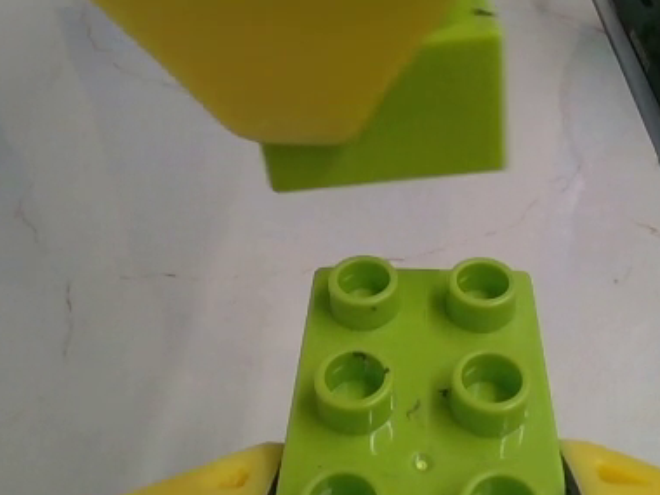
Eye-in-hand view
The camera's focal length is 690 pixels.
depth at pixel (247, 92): 0.072 meters
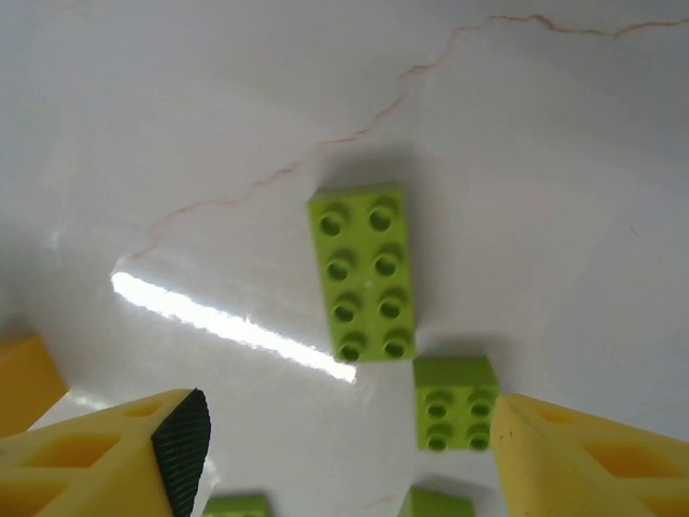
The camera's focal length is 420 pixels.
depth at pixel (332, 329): 0.154 meters
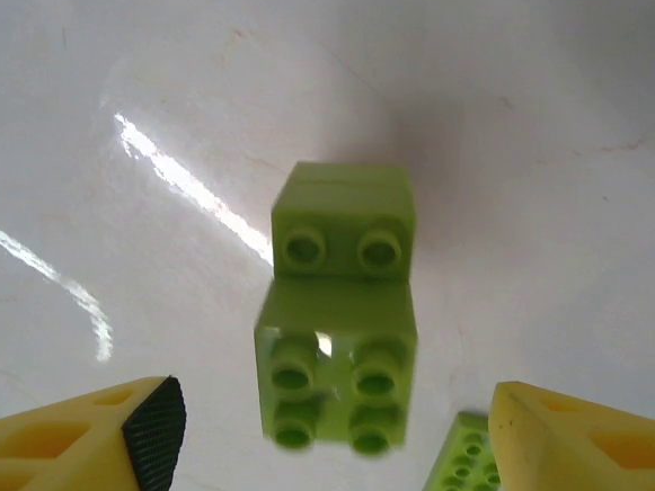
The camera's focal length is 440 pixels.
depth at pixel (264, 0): 0.146 meters
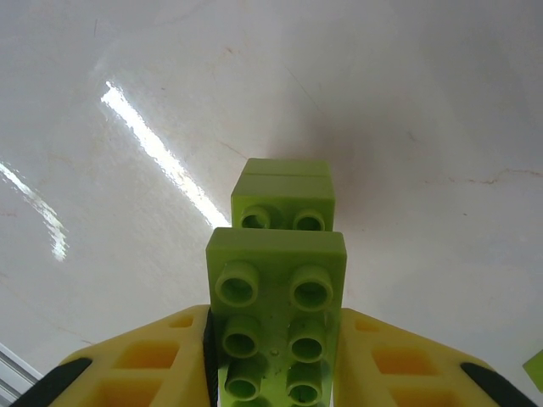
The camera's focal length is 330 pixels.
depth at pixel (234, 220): 0.109 meters
